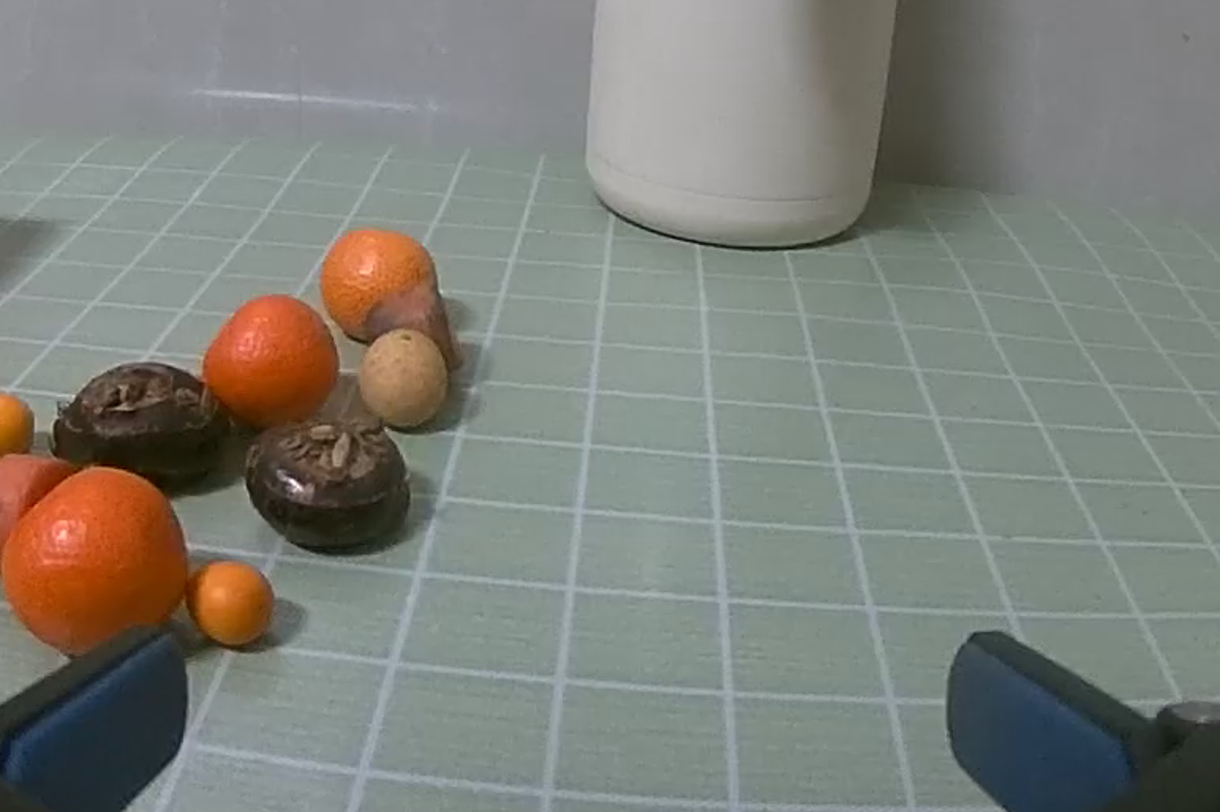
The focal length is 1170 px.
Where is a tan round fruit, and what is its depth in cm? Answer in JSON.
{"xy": [403, 376], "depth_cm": 32.8}
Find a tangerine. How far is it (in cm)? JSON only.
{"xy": [95, 561], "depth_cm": 22.5}
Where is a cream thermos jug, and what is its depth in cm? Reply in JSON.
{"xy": [745, 5], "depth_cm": 43.1}
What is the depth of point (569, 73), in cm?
58.8
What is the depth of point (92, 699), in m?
0.10
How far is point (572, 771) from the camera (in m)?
0.23
